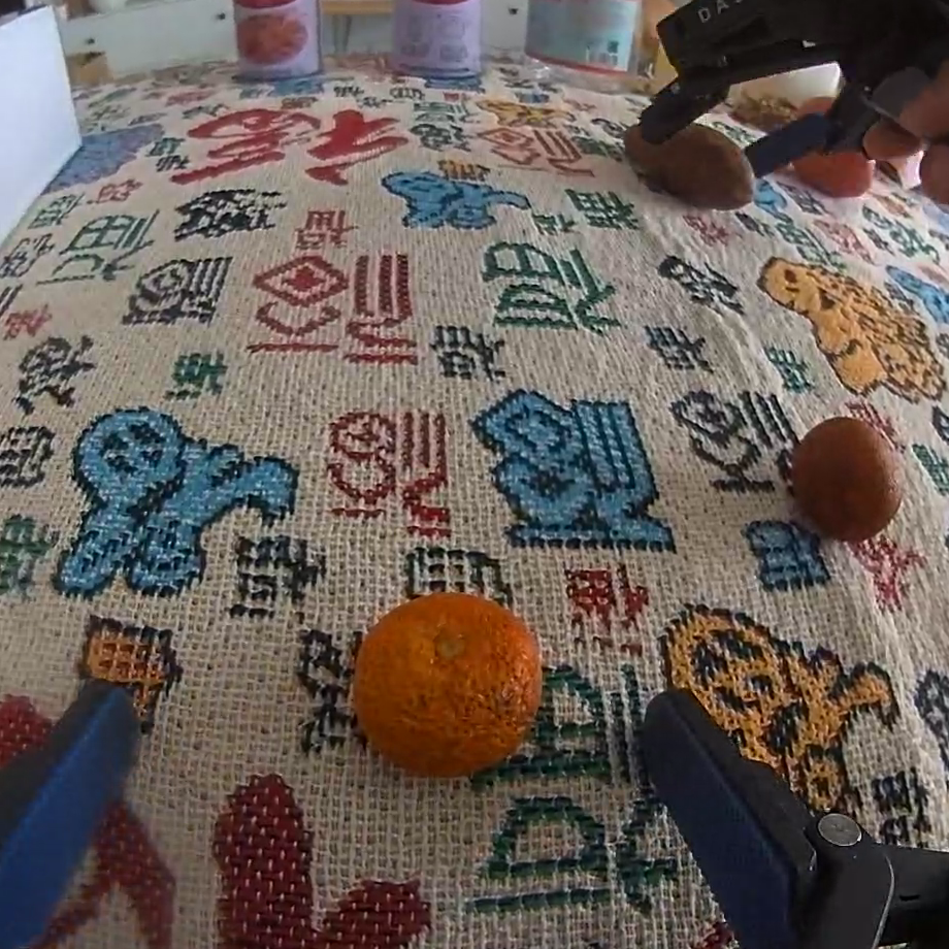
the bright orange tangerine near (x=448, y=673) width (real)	30 millimetres
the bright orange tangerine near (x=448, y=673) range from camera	96 millimetres
